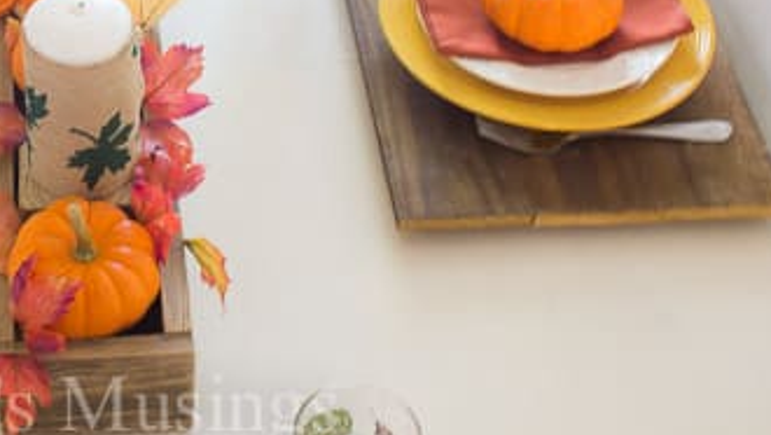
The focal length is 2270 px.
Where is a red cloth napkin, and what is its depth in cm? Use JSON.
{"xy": [489, 43], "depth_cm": 183.4}
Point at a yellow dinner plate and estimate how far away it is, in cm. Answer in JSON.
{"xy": [531, 104], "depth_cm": 179.4}
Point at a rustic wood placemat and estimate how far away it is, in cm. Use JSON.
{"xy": [524, 181], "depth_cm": 176.0}
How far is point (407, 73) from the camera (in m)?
1.88
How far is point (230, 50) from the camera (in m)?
1.93
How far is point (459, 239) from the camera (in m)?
1.75
